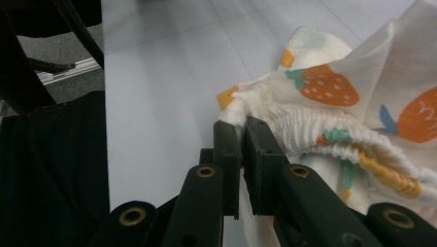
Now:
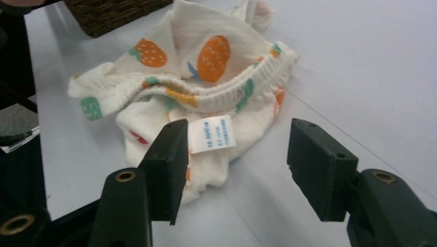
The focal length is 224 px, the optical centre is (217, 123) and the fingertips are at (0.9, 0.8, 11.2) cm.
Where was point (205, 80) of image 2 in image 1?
[404, 138]
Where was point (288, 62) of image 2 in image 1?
out of view
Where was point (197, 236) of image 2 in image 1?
out of view
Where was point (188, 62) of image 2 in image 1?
[382, 106]
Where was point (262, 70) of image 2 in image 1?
out of view
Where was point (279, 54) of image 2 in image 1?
out of view
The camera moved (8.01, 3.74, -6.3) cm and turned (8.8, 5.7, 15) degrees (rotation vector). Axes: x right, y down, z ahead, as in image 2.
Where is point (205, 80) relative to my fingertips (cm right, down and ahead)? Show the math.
In image 1: (404, 138)
Lens distortion: small
Without the rotation = (404, 138) rotated by (-8.8, -5.7, -15) degrees = (372, 127)
Parallax in x = 372 - 205 = 167 px
Pixels from centre = 372 - 217 = 155 px
Depth = (focal length * move right - pixels from centre * move ahead) / parallax = (224 * 8.01 - 155 * (-6.3)) / 167 = (1794.24 - (-976.5)) / 167 = 2770.74 / 167 = 16.6 cm
Right of the camera = (x - centre x) * depth / focal length = (205 - 217) * 16.6 / 224 = -0.9 cm
Down from the camera = (y - centre y) * depth / focal length = (80 - 123) * 16.6 / 224 = -3.2 cm
From the fingertips = (right, down, depth) - fingertips = (-0.9, -3.2, 16.6) - (0.9, 0.8, 11.2) = (-1.8, -4.0, 5.4) cm
Between the fingers? no
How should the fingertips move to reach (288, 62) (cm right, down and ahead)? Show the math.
In image 1: out of view, so can't triangulate
Depth ≈ 17.4 cm
Right of the camera = (x - centre x) * depth / focal length = (288 - 217) * 17.4 / 224 = 5.5 cm
Down from the camera = (y - centre y) * depth / focal length = (62 - 123) * 17.4 / 224 = -4.7 cm
From the fingertips = (right, down, depth) - fingertips = (5.5, -4.7, 17.4) - (0.9, 0.8, 11.2) = (4.6, -5.5, 6.2) cm
Between the fingers? no
